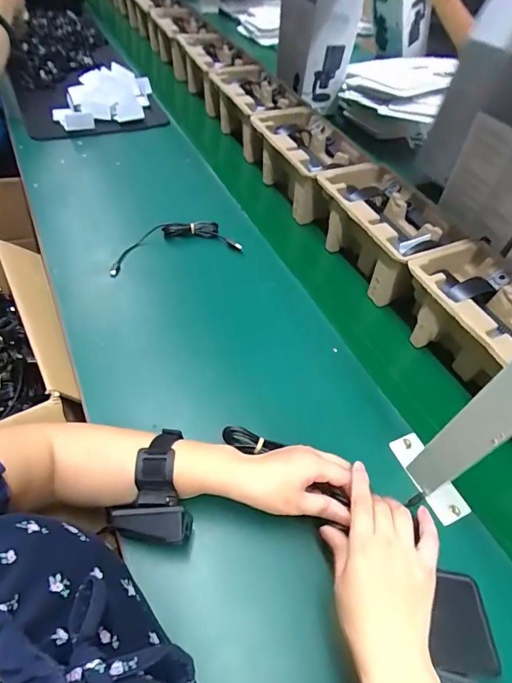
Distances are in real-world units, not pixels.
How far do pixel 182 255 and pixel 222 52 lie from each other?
0.631 m

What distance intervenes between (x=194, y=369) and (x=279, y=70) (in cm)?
79.2

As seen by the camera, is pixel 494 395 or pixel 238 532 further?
pixel 238 532

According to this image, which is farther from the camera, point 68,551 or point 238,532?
point 238,532

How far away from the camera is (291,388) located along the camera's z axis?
26.45 inches

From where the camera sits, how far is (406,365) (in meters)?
0.625

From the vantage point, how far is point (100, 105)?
0.874m

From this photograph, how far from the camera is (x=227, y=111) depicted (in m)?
0.877

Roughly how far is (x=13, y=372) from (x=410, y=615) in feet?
1.967

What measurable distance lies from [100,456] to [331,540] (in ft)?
0.750

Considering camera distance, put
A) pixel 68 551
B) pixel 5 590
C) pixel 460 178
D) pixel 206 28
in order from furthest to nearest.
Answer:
pixel 206 28
pixel 460 178
pixel 68 551
pixel 5 590

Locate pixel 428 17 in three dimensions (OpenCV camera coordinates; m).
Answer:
(0.504, -0.948, 1.179)

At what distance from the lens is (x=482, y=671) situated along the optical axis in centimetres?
33.6

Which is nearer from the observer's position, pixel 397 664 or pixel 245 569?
pixel 397 664

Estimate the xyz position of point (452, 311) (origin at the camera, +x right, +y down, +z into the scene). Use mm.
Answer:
(233, -36, 479)

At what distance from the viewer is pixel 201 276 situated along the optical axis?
25.71 inches

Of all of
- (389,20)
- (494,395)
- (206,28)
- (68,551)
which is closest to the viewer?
(68,551)

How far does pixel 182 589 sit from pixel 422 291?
45.4cm

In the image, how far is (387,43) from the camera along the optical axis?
1.281 meters

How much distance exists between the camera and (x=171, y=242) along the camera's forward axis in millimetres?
673

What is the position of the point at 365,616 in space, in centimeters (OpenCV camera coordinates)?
(7.8, 19.6, 28.8)

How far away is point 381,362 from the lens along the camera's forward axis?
65.5cm

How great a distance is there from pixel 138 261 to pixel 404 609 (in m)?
0.553
